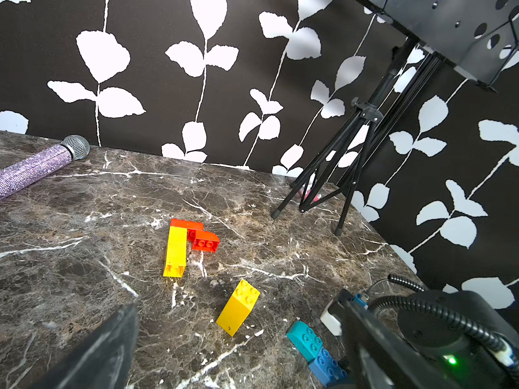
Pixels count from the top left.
(1) What's the yellow brick seen at (240, 304)'s width? Answer in a sentence.
Solution: For the yellow brick seen at (240, 304), the width is 3.1 centimeters.
(2) Pick the nearer of the stand seen at (366, 115) and the teal brick seen at (307, 342). Answer in a sentence.
Solution: Between the stand seen at (366, 115) and the teal brick seen at (307, 342), the lens is nearest to the teal brick.
(3) So how far away from us is the yellow brick seen at (240, 304) in this picture? Answer in a sentence.
Solution: The z-distance from the camera to the yellow brick seen at (240, 304) is 29.4 centimeters.
